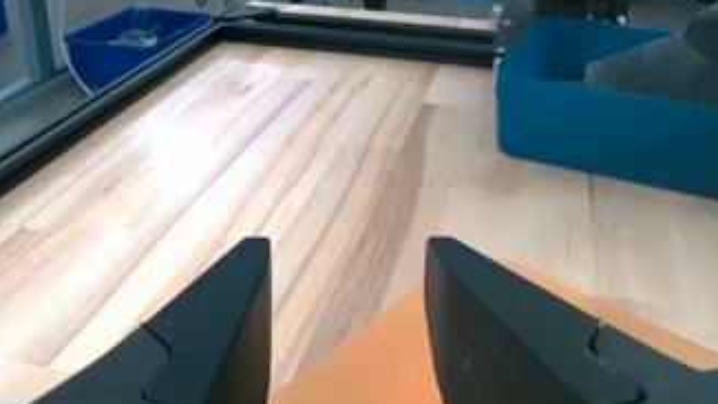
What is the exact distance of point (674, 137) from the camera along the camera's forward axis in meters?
0.51

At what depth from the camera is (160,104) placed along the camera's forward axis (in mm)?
630

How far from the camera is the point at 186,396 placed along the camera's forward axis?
6.1 cm

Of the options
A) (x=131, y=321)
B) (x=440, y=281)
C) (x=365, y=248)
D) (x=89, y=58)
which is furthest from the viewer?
(x=89, y=58)

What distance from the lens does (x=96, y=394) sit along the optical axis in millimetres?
61

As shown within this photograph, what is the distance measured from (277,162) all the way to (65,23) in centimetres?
319.0

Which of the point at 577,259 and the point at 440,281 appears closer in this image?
the point at 440,281

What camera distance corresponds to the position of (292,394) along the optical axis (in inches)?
13.30

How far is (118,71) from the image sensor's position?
283.1 centimetres

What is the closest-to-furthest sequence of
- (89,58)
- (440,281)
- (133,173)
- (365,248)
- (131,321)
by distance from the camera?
(440,281) < (131,321) < (365,248) < (133,173) < (89,58)

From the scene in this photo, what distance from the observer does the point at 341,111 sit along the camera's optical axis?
0.64m

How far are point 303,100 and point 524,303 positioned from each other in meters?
0.59

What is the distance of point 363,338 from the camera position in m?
0.38

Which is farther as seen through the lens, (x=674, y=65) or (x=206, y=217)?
(x=674, y=65)

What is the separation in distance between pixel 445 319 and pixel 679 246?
41.8cm

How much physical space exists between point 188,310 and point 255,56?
2.321ft

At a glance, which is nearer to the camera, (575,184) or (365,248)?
(365,248)

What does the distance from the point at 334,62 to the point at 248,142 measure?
0.21 metres

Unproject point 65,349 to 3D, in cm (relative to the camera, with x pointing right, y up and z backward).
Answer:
(-14.8, -7.4, -35.1)

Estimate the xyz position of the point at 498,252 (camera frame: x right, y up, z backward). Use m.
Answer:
(0.084, -0.030, -0.453)

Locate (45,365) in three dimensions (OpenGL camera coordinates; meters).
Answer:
(-0.154, -0.080, -0.341)

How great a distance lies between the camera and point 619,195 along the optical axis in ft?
1.72

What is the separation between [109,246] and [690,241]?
0.36m
